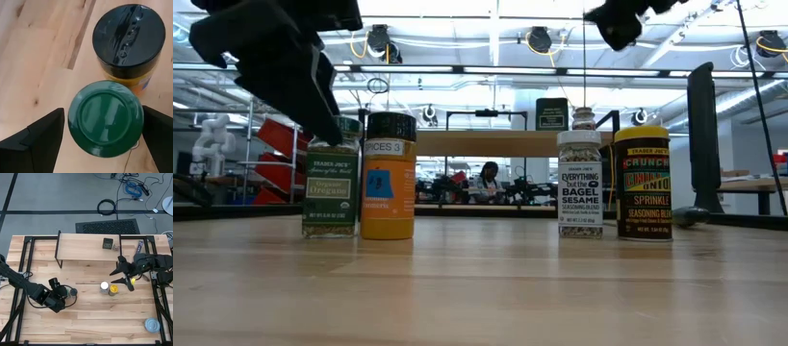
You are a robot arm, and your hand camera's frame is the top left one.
Euclidean distance to the green-lidded jar at 105,118 from fingertips: 1.9 cm
the orange jar at 128,45 left/right of gripper: Right
Hand cam up/down from the gripper axis for the orange jar at 128,45: Up
the orange jar at 128,45 distance from viewpoint: 9.3 cm
